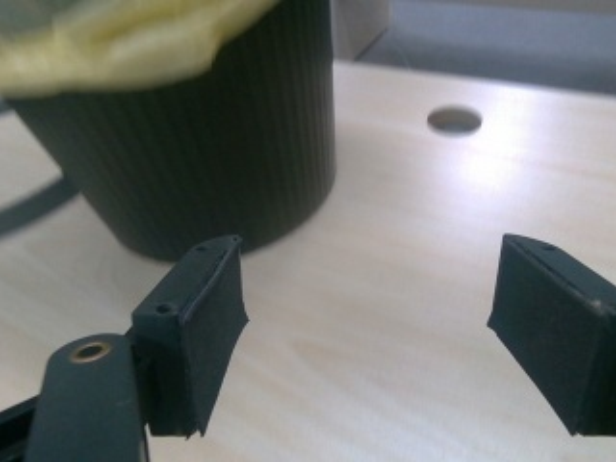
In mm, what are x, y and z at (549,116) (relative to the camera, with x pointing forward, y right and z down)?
(369, 221, -105)

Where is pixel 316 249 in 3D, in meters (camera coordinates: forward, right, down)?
(0.296, 0.007, 0.013)

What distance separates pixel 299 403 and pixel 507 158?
0.255 meters

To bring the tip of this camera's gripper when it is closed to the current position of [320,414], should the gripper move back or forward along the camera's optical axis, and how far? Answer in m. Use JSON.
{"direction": "forward", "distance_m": 0.105}

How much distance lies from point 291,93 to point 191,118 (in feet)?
0.196

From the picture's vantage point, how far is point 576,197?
298 millimetres

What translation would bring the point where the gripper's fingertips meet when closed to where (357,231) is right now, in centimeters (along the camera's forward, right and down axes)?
(19.1, 2.1, -0.6)

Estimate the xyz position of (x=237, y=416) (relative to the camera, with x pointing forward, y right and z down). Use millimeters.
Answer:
(222, -37, 98)

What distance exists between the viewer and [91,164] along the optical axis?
245 millimetres

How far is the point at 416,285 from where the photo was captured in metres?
0.264

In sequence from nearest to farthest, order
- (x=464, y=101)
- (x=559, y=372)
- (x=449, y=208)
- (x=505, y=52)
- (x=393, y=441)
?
1. (x=559, y=372)
2. (x=393, y=441)
3. (x=449, y=208)
4. (x=464, y=101)
5. (x=505, y=52)

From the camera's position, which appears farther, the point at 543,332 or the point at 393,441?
the point at 393,441

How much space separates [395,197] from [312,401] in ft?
0.552

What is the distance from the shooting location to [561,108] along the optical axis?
1.234 ft

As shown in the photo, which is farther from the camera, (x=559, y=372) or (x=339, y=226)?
(x=339, y=226)

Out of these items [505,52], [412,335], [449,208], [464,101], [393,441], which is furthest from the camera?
[505,52]

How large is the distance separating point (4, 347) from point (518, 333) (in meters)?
0.306

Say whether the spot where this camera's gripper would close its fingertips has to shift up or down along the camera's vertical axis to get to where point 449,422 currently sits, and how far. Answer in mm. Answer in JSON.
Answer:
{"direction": "down", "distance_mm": 89}

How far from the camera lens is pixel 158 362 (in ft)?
0.223

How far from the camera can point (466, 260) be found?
272 mm

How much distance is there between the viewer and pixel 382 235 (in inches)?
11.69

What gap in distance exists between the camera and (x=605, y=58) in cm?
168.5

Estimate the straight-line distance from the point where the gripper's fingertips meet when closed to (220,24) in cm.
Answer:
11.7

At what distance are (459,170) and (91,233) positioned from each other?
0.979 feet

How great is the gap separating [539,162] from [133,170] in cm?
30.1

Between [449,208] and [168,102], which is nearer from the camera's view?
[168,102]

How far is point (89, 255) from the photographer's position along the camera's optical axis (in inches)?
12.66
